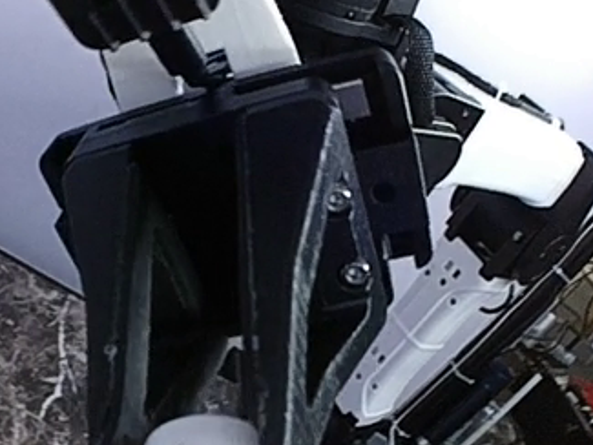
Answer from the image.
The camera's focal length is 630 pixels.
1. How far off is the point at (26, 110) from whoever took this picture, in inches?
25.8 in
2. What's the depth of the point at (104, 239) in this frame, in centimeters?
12.9 cm
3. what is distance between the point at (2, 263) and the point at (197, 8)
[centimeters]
59.6 cm
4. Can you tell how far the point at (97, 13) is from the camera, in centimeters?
12.3 cm
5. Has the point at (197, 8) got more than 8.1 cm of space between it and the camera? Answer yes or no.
yes
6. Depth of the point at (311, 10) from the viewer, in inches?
8.1 in
